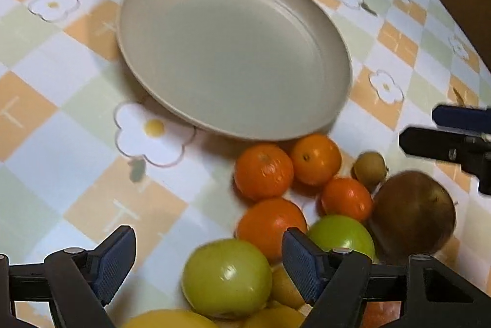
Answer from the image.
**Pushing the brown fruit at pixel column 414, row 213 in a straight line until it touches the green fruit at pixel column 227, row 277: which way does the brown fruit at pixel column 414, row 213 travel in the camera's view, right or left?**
Left.

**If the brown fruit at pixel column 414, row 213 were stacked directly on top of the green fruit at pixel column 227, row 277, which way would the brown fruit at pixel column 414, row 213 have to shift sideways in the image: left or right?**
Left.

